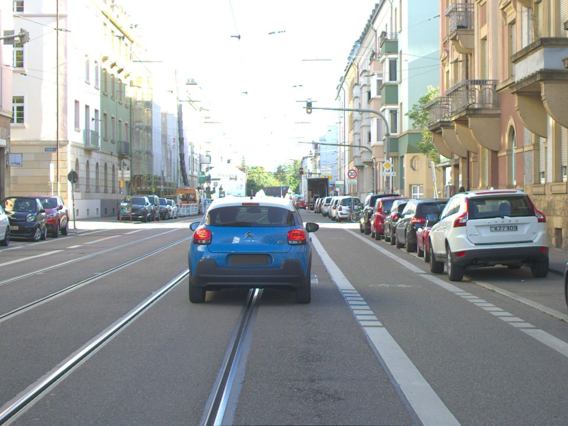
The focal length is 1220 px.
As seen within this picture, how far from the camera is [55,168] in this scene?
7181 cm

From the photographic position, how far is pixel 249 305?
16635 millimetres

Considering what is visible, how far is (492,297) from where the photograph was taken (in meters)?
18.8

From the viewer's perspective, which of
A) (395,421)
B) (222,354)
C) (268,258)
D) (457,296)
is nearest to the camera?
(395,421)

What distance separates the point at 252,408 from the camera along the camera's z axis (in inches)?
341

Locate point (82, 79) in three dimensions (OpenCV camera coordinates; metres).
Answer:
(-12.04, -7.95, 72.96)

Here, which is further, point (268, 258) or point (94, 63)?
point (94, 63)

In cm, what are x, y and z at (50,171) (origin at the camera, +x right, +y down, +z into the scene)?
(-1373, -240, 7179)

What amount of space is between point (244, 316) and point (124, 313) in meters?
1.61

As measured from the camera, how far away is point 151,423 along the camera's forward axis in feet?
26.7

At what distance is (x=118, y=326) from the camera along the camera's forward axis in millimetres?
14356

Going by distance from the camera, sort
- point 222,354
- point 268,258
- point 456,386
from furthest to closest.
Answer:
point 268,258, point 222,354, point 456,386

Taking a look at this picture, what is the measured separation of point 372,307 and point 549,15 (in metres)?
17.3

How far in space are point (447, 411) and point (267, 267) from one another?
24.4 ft

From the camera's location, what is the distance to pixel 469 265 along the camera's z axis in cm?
2205

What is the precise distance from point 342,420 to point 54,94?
6549cm

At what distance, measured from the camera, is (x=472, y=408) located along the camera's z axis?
8.82 m

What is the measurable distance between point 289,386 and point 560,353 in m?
3.54

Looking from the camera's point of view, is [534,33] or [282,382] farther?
[534,33]

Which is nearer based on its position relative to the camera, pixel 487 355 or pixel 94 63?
pixel 487 355

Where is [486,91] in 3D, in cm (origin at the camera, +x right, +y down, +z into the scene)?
(740, -442, 4429)

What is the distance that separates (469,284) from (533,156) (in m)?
16.3

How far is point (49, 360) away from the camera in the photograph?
11.2 meters
